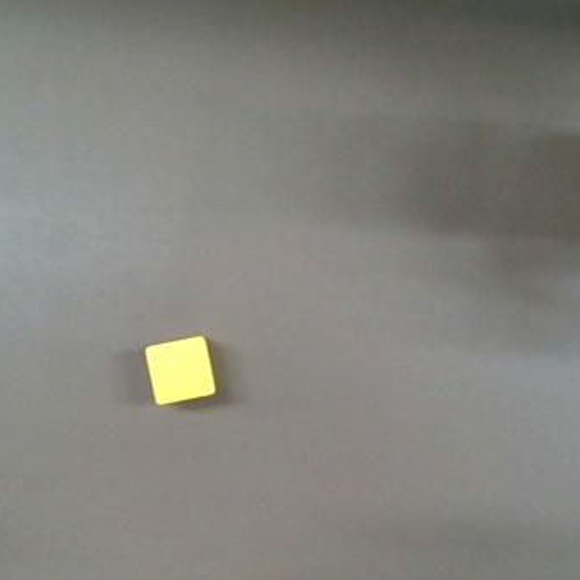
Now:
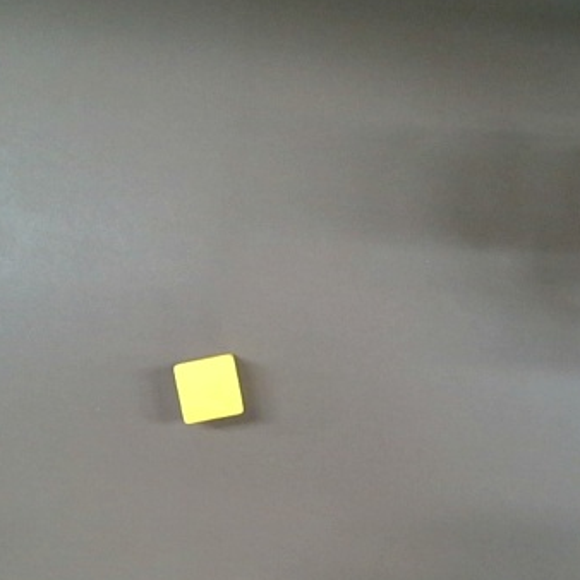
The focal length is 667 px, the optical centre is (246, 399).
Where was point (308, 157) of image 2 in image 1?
[277, 143]
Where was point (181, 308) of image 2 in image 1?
[153, 291]
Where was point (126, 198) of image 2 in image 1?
[98, 183]
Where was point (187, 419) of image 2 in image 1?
[159, 401]
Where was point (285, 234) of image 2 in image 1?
[255, 219]
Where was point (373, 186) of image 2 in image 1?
[340, 172]
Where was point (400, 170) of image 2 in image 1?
[367, 157]
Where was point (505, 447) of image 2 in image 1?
[470, 427]
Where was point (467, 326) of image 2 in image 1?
[433, 310]
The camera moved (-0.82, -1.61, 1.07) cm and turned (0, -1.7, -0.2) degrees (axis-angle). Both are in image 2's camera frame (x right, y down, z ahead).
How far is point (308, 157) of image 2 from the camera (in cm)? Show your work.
Match in image 1: (277, 143)
Lens distortion: small
With the camera's turn undone = (277, 143) rotated by (0, 1.7, 0.2) degrees = (298, 143)
Shift in y = 143 − 157 = -14 px
Pixels from centre = 143 − 399 = -256 px
Depth = (focal length × move down − pixels from centre × move ahead) ÷ shift = (667 × (-1.61) − (-256) × 1.07) ÷ (-14) = (-1073.87 − (-273.92)) ÷ (-14) = -799.95 ÷ (-14) = 57.1 cm
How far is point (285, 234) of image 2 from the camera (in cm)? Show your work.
Match in image 1: (255, 219)
Lens distortion: small
With the camera's turn undone = (255, 219) rotated by (0, 1.7, 0.2) degrees = (275, 219)
Shift in y = 219 − 234 = -15 px
Pixels from centre = 219 − 399 = -180 px
Depth = (focal length × move down − pixels from centre × move ahead) ÷ shift = (667 × (-1.61) − (-180) × 1.07) ÷ (-15) = (-1073.87 − (-192.6)) ÷ (-15) = -881.27 ÷ (-15) = 58.8 cm
